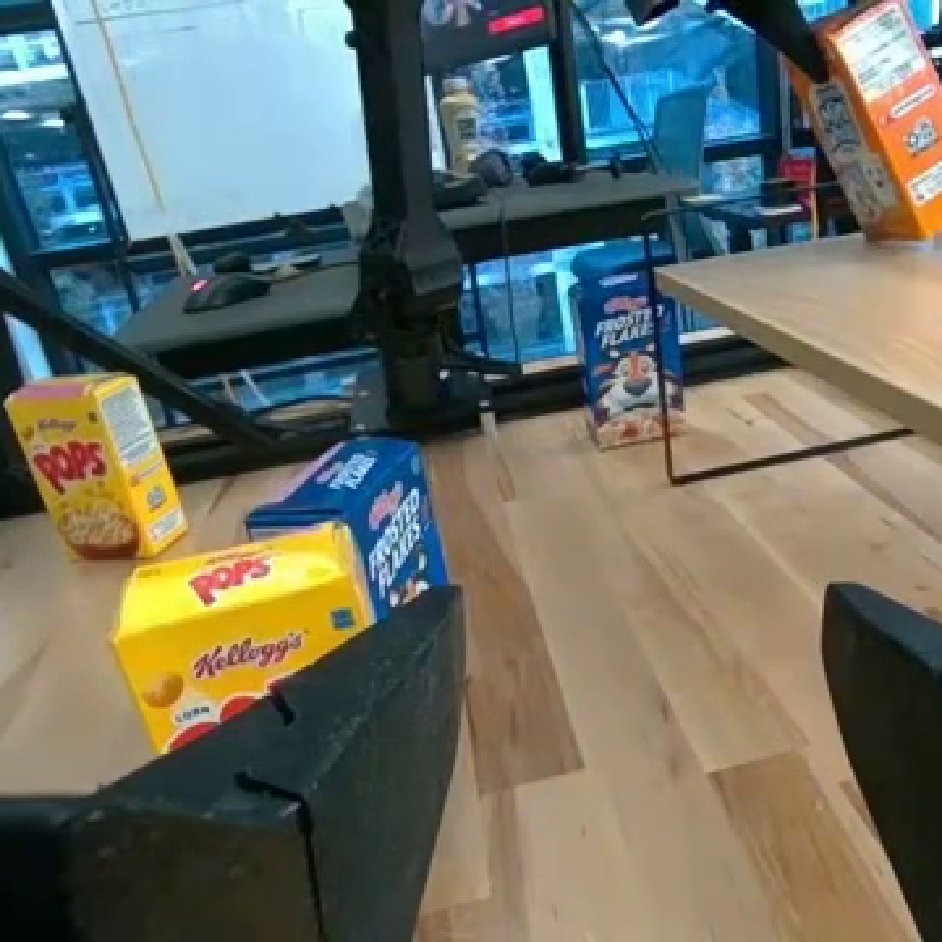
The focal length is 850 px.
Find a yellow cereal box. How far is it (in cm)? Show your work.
Pixel: (77, 414)
Opposite edges: (41, 489), (157, 442)
Size in pixels = √((157 - 41)² + (489 - 442)²) = 125 px
Actual size ≈ 8.4 cm
Distance = focal length × actual size / size in pixels = 850 × 8.4 / 125 = 57.1 cm
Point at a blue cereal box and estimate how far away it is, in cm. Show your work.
Pixel: (624, 351)
Opposite edges: (620, 276), (640, 440)
Size in pixels = √((640 - 620)² + (440 - 276)²) = 165 px
Actual size ≈ 12.7 cm
Distance = focal length × actual size / size in pixels = 850 × 12.7 / 165 = 65.4 cm
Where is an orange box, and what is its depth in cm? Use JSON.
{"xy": [885, 121], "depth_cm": 44.1}
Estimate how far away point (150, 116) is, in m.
3.141
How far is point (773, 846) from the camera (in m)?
0.294
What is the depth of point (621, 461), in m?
0.640
